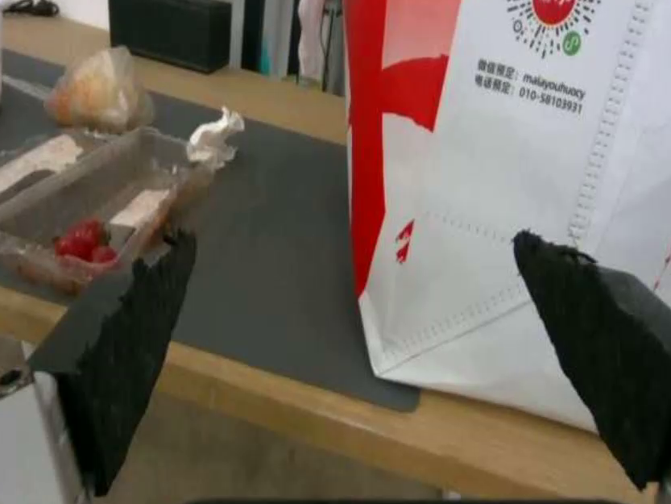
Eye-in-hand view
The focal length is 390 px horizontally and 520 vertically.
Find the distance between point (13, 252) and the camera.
Roughly 25.9 cm.
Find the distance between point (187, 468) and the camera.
Roughly 101.1 cm.
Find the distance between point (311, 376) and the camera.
Roughly 28.3 cm.
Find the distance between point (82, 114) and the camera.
Roughly 44.1 cm.
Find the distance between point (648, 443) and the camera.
Roughly 8.0 cm.
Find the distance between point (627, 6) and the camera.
Roughly 19.1 cm.
